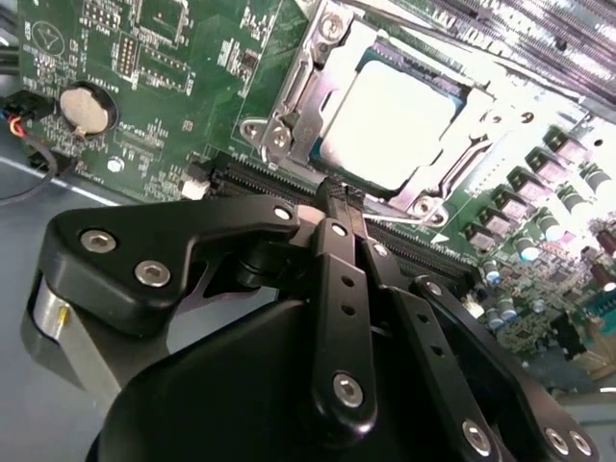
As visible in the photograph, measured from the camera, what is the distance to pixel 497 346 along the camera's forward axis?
0.330 ft

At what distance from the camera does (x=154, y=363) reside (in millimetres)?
63

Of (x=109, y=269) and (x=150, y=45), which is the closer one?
(x=109, y=269)

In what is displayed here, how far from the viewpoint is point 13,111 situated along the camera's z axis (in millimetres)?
150

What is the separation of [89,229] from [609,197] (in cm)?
19.5

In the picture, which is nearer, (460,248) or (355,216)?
(355,216)

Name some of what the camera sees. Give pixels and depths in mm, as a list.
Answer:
- thin metal lever (424, 218): 175 mm
- cpu cover (288, 105): 147 mm
- coin battery (86, 107): 156 mm

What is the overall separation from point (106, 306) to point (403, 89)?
0.118 meters

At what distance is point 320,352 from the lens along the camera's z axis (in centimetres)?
6.7

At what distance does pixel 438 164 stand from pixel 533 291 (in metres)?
0.101

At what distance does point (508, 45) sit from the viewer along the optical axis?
130 mm

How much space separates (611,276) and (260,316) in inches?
7.26

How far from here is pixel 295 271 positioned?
116mm

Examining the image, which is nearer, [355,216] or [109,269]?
[109,269]

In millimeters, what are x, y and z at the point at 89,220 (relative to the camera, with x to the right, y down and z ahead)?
(-43, -2, 75)

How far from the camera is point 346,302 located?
0.084 m

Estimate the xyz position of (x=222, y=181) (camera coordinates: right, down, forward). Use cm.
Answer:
(-3.7, -2.1, 17.1)

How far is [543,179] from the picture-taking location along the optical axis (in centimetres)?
15.9
